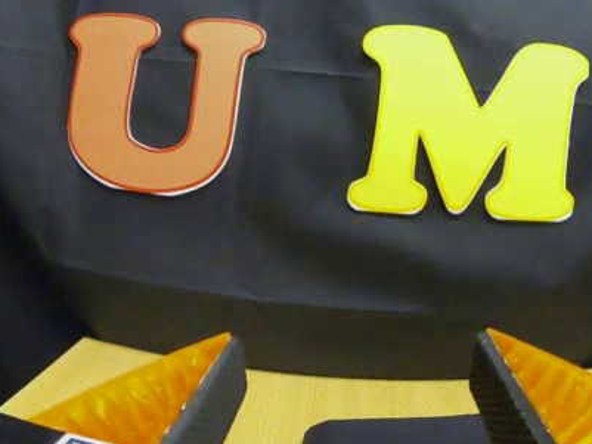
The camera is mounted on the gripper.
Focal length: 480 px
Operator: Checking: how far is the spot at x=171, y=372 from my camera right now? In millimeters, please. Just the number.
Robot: 126
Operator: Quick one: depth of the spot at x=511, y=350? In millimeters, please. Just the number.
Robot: 125
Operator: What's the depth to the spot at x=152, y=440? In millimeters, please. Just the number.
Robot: 90
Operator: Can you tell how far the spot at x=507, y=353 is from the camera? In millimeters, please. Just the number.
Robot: 124
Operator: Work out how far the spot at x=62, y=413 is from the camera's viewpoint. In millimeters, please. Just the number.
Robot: 95
